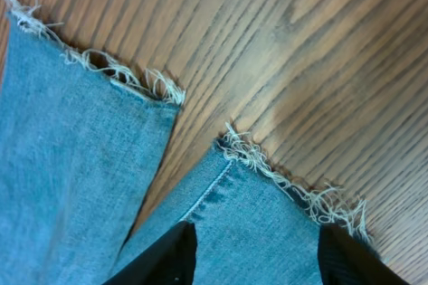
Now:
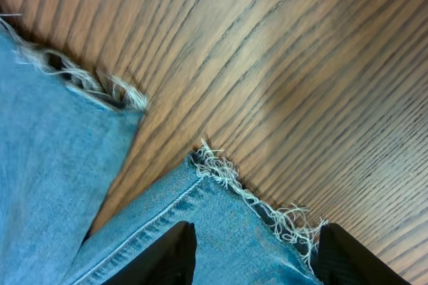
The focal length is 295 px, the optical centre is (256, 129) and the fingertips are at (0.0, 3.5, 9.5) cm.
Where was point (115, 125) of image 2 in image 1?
[151, 116]
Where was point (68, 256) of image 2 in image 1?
[105, 266]
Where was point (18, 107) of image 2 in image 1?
[64, 108]
